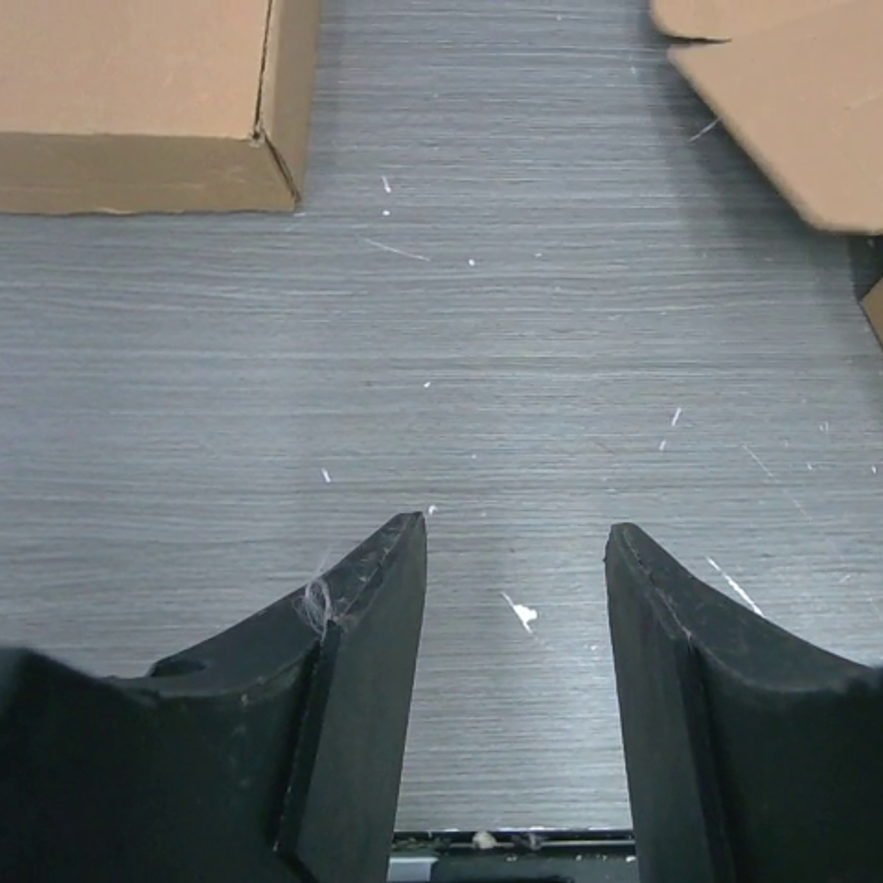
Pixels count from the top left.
Lateral offset direction of the box at (74, 105) relative to the TCP: left or right?
=> left
Would the gripper still be short of the box at (74, 105) after advancing 60 cm in the direction it points?
=> no
